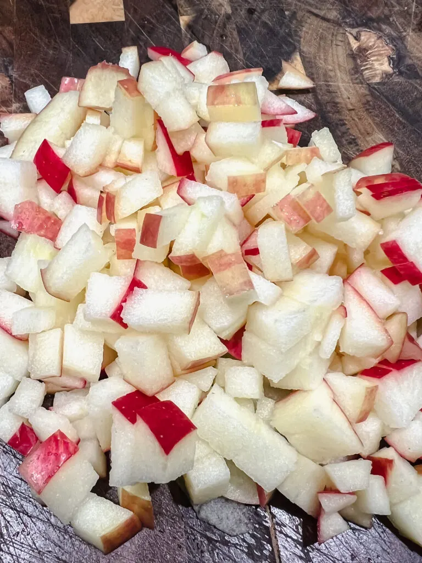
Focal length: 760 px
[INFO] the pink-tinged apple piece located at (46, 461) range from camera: 16 centimeters
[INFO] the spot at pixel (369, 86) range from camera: 21 centimeters
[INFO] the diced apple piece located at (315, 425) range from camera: 16 centimeters
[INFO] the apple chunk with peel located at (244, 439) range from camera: 16 centimeters
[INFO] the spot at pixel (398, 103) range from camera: 21 centimeters
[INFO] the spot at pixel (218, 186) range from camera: 18 centimeters
